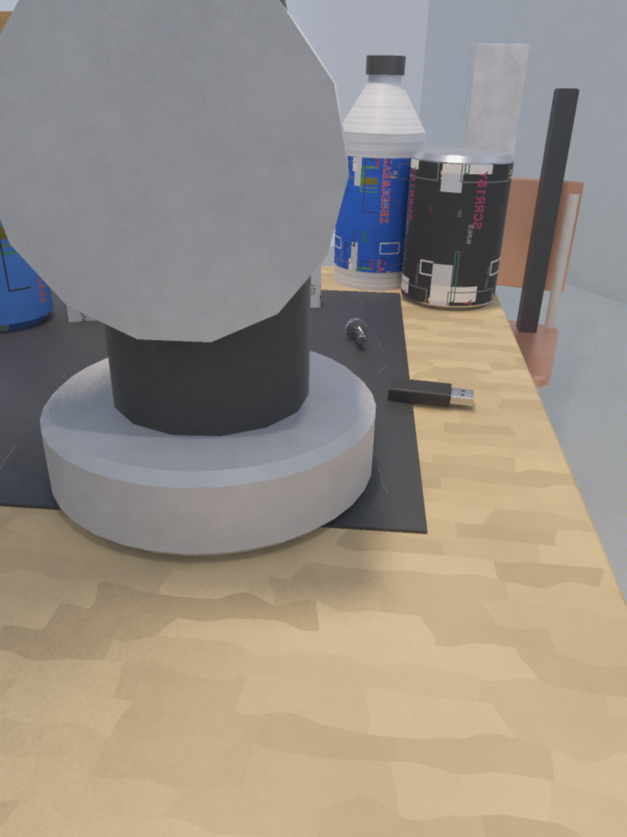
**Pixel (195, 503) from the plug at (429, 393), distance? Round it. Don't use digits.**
seventeen centimetres

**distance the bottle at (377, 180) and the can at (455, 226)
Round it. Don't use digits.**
eight centimetres

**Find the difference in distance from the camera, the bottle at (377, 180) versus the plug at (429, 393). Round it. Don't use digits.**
seventeen centimetres

